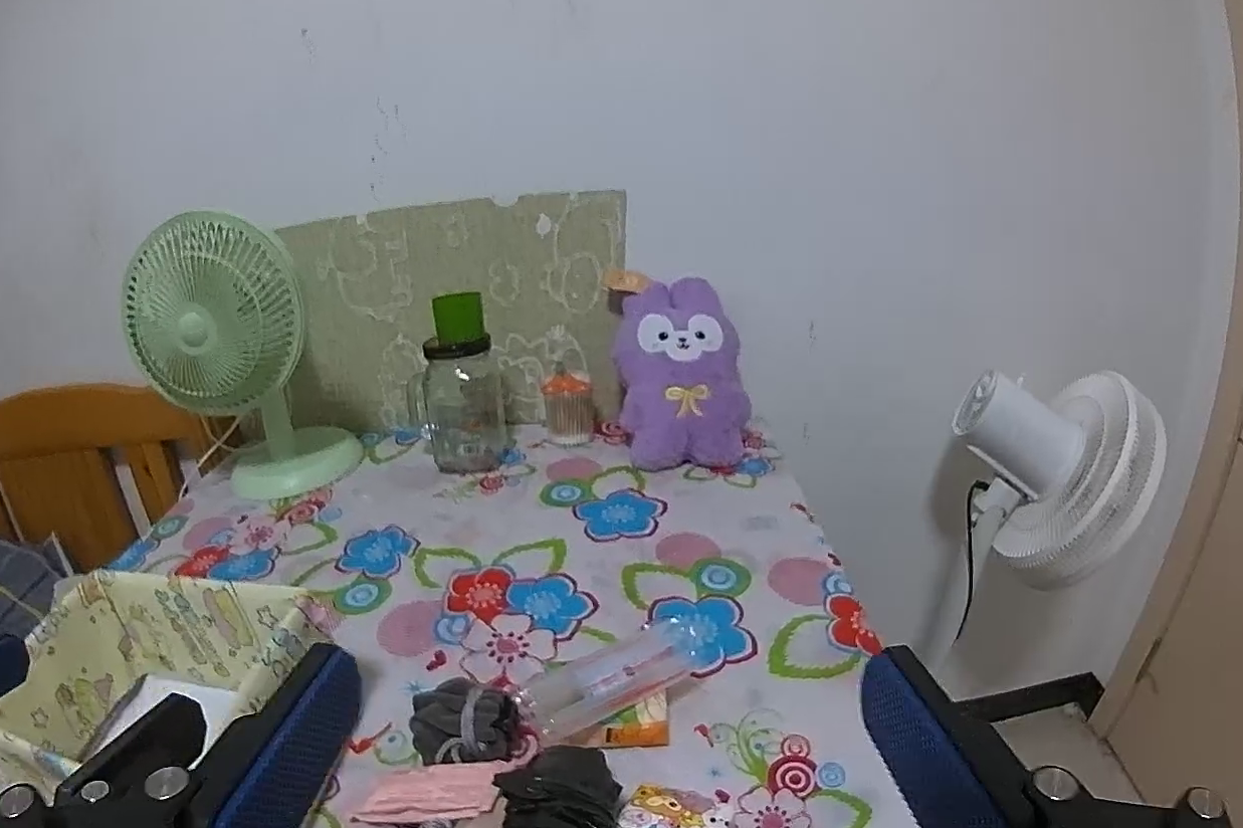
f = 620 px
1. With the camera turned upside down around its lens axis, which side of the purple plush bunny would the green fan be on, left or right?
Right
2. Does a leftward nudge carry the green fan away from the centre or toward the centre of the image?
Away from the centre
